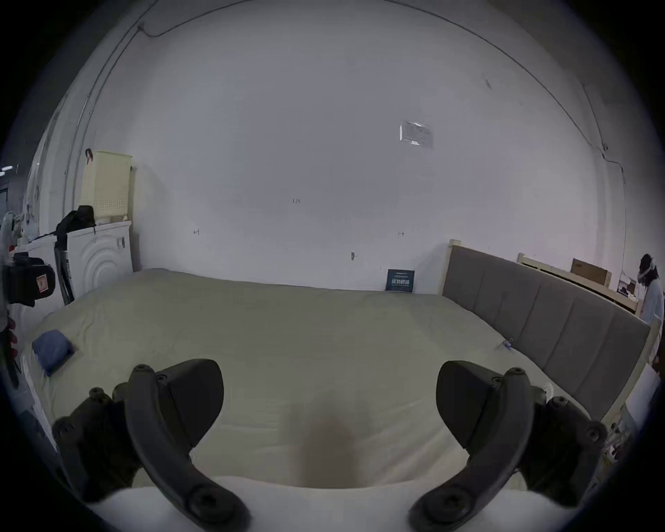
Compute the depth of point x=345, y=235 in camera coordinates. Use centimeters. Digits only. 106.3
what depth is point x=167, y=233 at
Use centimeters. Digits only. 99.3
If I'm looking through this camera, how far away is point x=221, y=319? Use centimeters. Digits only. 61.9
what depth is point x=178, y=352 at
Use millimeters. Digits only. 400
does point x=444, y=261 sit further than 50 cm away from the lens yes
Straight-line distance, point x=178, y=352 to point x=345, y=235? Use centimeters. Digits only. 92.3
